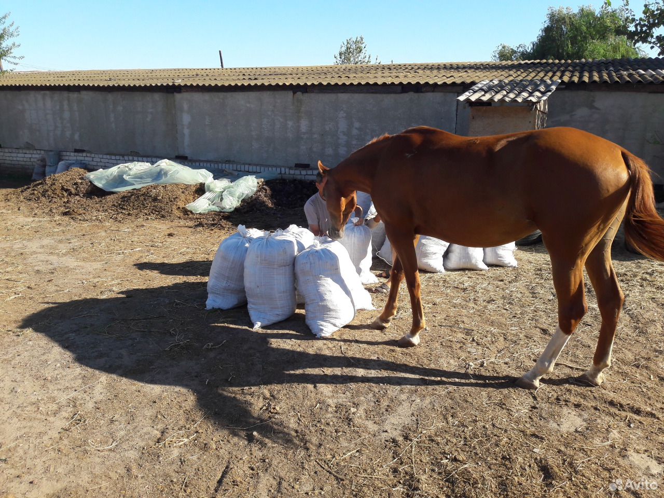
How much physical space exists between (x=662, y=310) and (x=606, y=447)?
276 centimetres

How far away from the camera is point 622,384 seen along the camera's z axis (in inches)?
137

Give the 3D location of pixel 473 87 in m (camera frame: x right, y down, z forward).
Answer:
(2.77, -3.15, 9.70)

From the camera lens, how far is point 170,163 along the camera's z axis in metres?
11.9

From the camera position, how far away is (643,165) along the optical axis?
3.16 m

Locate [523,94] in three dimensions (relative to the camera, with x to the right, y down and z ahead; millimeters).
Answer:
(3399, -2746, 8820)

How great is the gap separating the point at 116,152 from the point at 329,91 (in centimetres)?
693

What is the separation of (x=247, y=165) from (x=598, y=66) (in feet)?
30.8

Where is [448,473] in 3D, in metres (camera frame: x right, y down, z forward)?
(0.61, 1.17, 2.59)

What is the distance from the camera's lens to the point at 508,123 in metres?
9.02

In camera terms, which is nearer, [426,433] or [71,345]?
[426,433]

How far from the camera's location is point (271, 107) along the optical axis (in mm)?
12750

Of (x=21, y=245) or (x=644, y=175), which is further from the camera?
(x=21, y=245)

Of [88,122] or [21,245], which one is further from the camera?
[88,122]

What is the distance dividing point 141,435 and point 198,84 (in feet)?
39.3

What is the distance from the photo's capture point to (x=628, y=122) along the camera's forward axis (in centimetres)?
1048

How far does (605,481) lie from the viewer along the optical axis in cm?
249

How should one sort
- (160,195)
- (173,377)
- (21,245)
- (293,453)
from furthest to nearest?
(160,195)
(21,245)
(173,377)
(293,453)

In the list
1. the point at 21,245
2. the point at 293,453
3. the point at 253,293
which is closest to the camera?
the point at 293,453

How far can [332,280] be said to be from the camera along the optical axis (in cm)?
438

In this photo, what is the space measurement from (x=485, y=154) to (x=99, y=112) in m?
14.4

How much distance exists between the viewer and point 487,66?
45.1 ft

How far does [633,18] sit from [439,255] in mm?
23987
